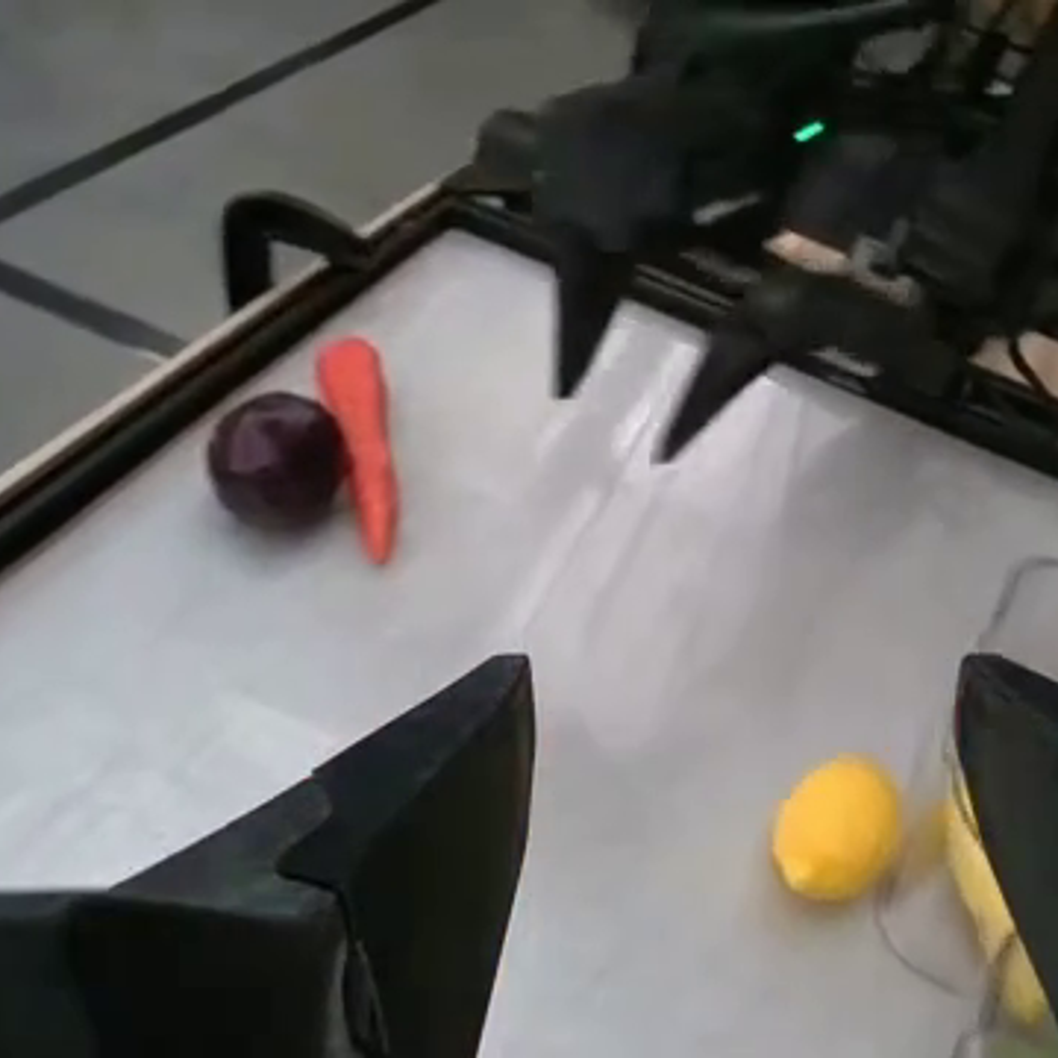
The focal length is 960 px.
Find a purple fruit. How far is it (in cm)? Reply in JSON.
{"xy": [274, 454], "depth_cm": 45.2}
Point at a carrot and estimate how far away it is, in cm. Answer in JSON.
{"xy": [351, 383], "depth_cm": 52.3}
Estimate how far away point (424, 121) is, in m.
2.619
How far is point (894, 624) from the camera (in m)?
0.533
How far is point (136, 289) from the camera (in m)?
1.882
